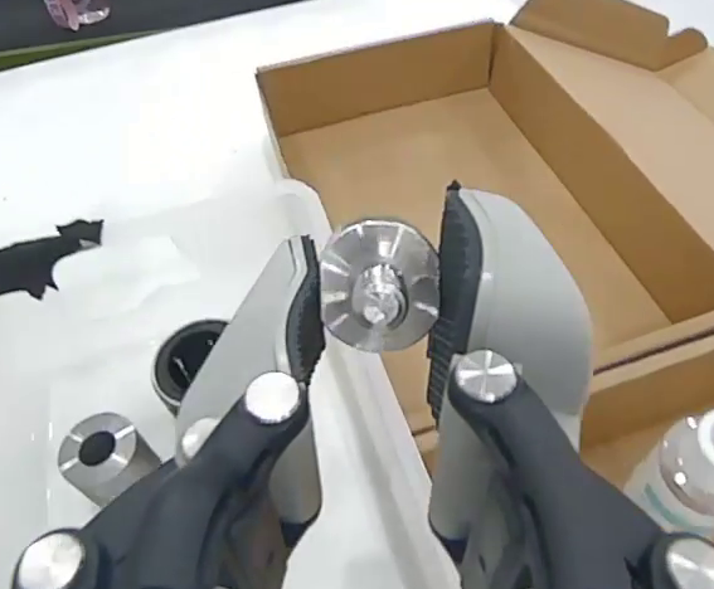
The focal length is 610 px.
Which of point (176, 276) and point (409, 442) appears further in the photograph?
point (176, 276)

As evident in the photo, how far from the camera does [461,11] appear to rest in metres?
0.61

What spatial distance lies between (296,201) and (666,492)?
23.1 cm

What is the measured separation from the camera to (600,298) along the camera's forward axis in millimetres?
387

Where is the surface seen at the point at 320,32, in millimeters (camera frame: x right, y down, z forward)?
(-44, -275, 609)

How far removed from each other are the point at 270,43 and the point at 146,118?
153 millimetres

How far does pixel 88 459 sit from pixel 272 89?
0.984 feet

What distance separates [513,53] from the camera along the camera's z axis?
1.549 feet

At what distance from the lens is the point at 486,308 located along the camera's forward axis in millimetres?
103

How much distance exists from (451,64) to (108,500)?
1.341 feet

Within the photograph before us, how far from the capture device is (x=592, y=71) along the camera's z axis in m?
0.48

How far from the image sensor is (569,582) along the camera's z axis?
6.5cm

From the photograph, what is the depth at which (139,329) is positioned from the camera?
385mm

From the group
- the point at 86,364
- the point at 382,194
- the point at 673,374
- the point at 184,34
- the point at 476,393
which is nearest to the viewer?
the point at 476,393

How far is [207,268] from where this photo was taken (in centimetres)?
36.5

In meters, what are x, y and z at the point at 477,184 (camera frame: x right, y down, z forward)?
(0.090, -0.086, 0.460)

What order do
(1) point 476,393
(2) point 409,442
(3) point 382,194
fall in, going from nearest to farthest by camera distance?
(1) point 476,393 → (2) point 409,442 → (3) point 382,194

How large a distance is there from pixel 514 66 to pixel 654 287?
220mm

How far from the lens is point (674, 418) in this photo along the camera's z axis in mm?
337

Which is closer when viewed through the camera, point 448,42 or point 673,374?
point 673,374

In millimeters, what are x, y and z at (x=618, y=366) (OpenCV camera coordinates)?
(128, 36, 293)

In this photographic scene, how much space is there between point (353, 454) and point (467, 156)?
256 millimetres

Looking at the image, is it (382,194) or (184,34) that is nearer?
(382,194)
